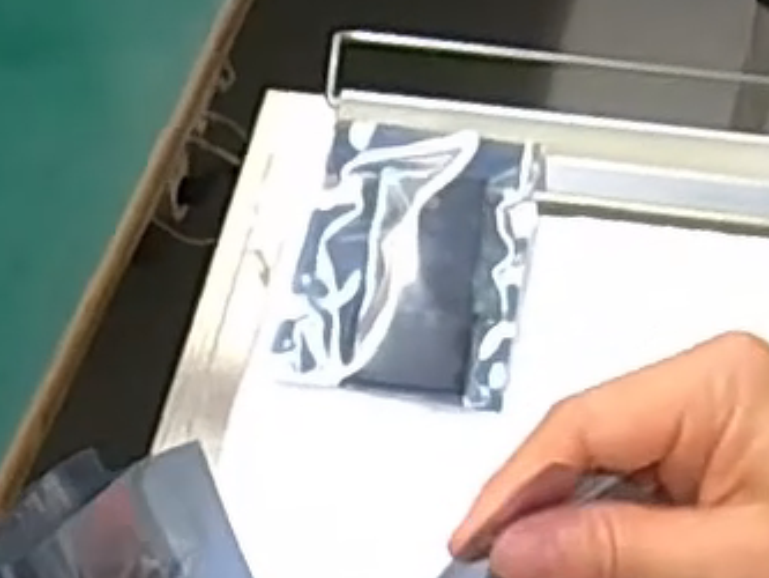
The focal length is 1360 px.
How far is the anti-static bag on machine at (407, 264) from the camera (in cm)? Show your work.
Edge pixels: (435, 133), (384, 394)
Actual span ≈ 11.5 cm
Apparent span = √((435 - 384)² + (394 - 133)²) = 266 px
Depth = focal length · actual span / apparent span = 1360 · 11.5 / 266 = 58.8 cm
